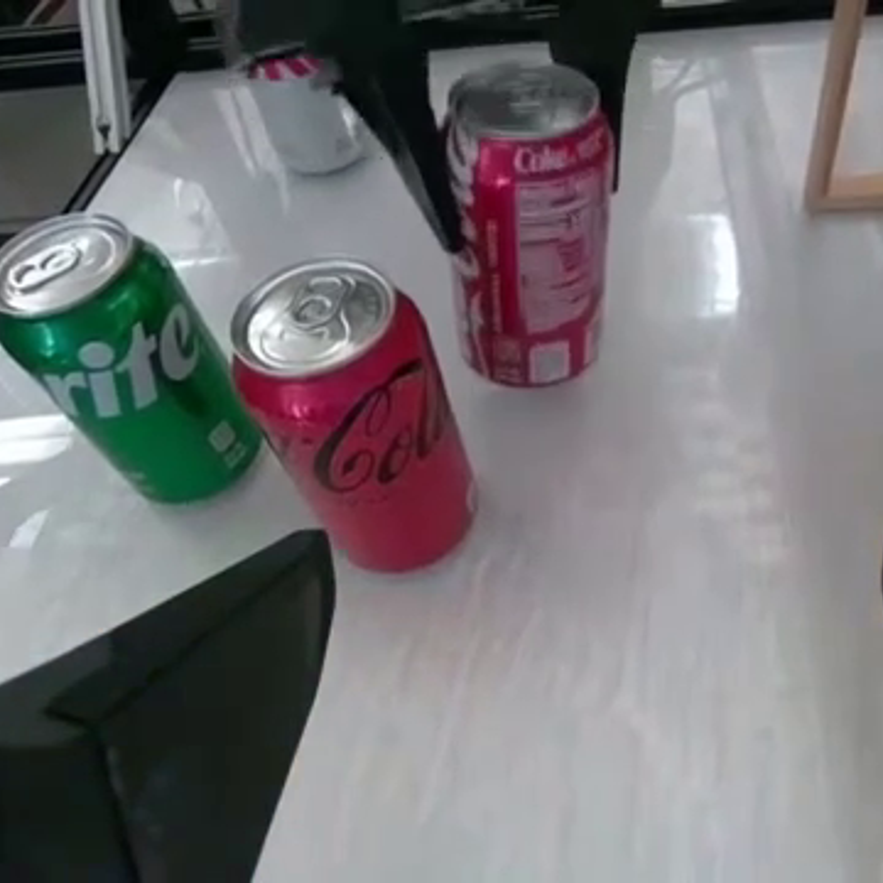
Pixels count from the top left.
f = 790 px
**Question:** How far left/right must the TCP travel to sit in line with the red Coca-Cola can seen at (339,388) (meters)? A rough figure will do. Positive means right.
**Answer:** -0.07

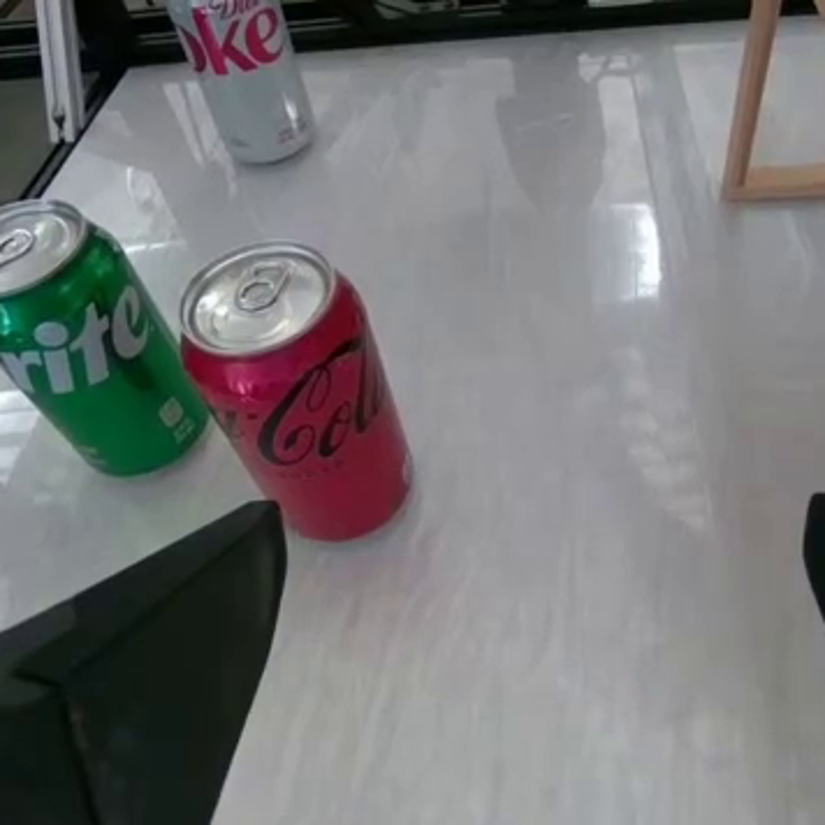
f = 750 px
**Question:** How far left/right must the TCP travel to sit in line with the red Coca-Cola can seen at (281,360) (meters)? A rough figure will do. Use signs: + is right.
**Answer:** -0.07

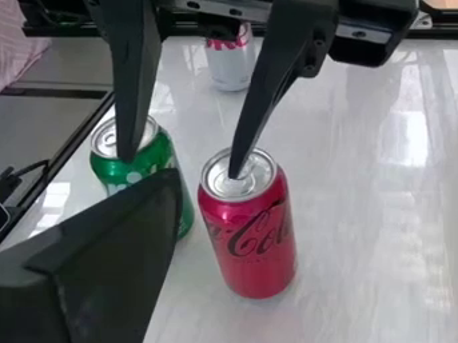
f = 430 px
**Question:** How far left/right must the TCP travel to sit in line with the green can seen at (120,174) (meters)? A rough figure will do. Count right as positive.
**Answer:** -0.15

